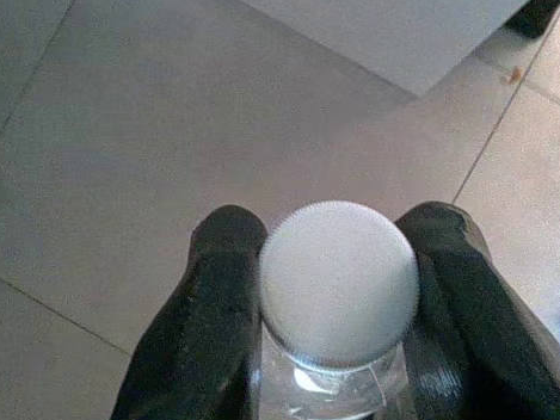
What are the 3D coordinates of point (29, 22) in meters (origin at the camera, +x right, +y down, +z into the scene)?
(-0.359, -0.270, 0.699)

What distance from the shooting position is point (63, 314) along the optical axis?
696 millimetres

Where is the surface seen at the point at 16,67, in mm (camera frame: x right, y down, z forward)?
(-378, -205, 701)

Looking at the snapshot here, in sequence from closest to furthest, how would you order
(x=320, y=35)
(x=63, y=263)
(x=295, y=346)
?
(x=295, y=346)
(x=320, y=35)
(x=63, y=263)

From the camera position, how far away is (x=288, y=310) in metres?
0.080

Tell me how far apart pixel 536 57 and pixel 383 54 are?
9.86 inches

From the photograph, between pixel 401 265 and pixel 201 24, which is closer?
pixel 401 265

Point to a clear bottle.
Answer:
(332, 372)

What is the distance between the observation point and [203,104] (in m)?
0.669

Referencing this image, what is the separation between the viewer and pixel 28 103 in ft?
2.296

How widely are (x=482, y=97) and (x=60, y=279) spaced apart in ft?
2.090

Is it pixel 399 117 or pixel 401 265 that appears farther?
pixel 399 117

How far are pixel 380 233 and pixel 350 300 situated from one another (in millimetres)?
12

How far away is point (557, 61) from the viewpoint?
25.36 inches

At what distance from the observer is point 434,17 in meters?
0.404

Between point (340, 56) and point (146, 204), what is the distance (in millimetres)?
335

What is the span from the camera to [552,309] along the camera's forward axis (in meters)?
0.635

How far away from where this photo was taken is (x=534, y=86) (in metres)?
0.645
